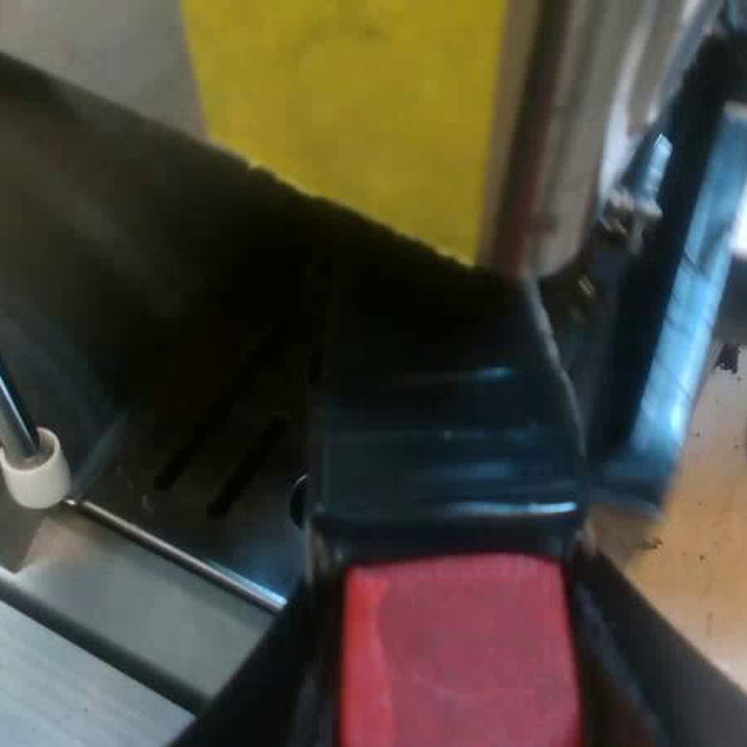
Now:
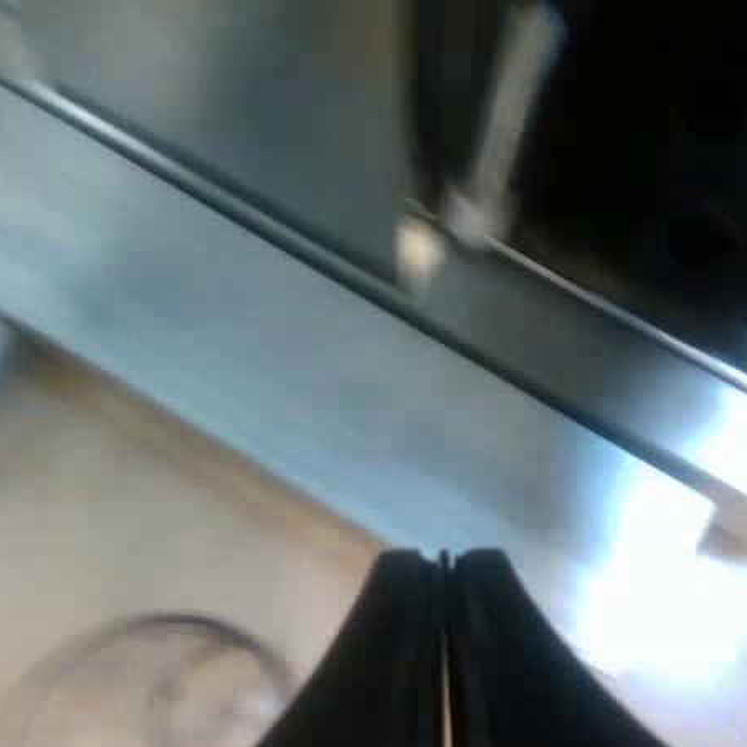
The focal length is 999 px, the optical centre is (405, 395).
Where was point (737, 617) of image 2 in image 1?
out of view
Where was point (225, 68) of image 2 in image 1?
out of view
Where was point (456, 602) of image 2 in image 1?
on the gripper
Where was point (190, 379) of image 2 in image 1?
out of view
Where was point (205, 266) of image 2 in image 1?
out of view
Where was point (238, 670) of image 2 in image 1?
out of view
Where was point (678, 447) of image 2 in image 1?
hidden
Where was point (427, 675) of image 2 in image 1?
on the gripper
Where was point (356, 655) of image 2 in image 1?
on the gripper
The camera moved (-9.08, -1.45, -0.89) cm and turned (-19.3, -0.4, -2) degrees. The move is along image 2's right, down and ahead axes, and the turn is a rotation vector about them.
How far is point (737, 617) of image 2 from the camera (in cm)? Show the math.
Match in image 1: out of view, so can't triangulate
Estimated depth ≈ 29.3 cm
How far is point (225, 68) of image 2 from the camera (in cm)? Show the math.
Match in image 1: out of view, so can't triangulate
Estimated depth ≈ 24.8 cm
